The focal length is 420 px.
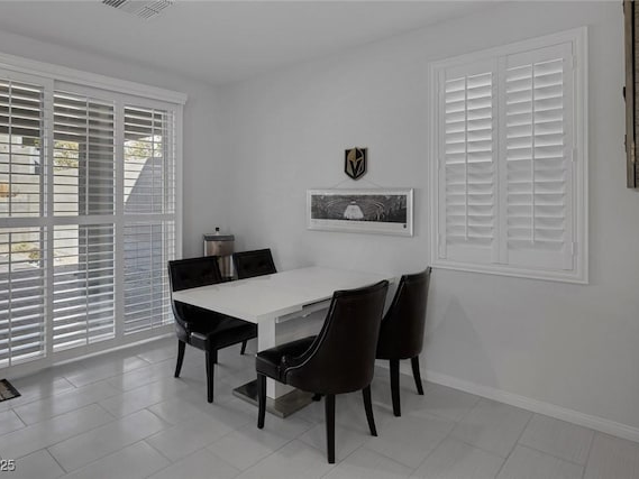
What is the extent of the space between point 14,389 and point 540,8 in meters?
4.56

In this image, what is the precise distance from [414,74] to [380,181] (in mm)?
871

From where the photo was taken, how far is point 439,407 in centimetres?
289

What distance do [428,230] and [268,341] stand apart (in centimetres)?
148

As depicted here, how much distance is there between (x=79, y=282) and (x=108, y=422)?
1525mm

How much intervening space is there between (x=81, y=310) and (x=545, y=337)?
3.73m

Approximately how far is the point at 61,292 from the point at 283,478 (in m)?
2.62

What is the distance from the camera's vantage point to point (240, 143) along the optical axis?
15.5 ft

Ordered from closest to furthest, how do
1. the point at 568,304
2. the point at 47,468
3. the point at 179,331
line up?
the point at 47,468
the point at 568,304
the point at 179,331

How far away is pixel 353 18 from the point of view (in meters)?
3.10

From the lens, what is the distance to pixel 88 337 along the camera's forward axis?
376cm

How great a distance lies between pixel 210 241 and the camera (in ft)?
14.5

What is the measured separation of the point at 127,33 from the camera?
331 cm

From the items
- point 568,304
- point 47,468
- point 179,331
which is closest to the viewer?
point 47,468

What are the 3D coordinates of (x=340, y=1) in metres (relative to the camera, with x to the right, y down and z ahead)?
(0.14, -1.62, 2.86)

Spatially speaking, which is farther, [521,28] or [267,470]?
[521,28]

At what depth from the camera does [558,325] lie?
2745mm

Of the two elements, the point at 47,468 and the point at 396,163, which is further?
the point at 396,163

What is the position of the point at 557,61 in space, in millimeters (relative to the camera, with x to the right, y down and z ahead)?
(1497, -1123, 2672)

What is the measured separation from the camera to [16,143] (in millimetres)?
3247

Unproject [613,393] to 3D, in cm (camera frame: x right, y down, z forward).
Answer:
(178, 93, 258)

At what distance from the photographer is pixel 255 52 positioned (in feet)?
12.4

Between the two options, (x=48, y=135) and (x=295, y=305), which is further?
(x=48, y=135)
